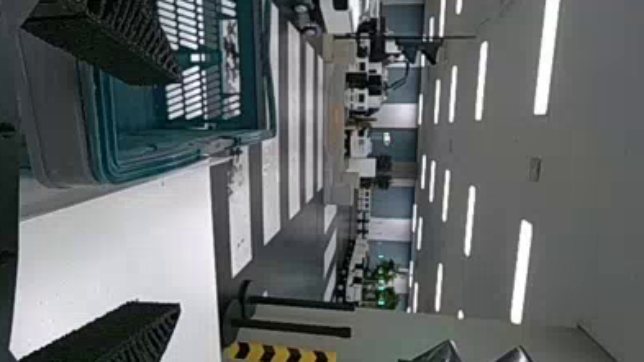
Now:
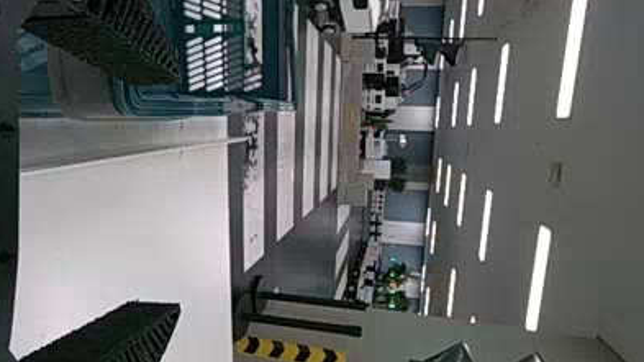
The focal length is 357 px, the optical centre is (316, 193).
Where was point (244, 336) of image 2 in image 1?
[235, 342]
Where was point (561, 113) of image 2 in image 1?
[538, 110]
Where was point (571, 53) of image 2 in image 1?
[546, 51]
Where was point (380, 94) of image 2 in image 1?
[364, 92]
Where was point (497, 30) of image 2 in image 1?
[475, 28]
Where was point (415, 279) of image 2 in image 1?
[403, 275]
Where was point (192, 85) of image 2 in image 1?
[172, 113]
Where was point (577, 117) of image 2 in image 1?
[554, 114]
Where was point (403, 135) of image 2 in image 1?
[388, 132]
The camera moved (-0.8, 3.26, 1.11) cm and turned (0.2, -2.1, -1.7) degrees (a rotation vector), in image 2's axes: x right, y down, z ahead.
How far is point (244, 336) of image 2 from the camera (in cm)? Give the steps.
In image 1: (235, 342)
Lens distortion: small
Without the rotation = (235, 342) rotated by (-0.2, 2.1, 1.7) degrees = (244, 340)
Shift in y = 340 - 336 = 4 px, too small to triangulate
Depth by eye ≈ 259.6 cm
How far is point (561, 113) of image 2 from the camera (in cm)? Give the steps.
In image 1: (538, 110)
Lens distortion: small
Without the rotation = (538, 110) rotated by (-0.2, 2.1, 1.7) degrees = (559, 116)
Shift in y = 116 - 113 = 3 px, too small to triangulate
Depth by eye ≈ 358.5 cm
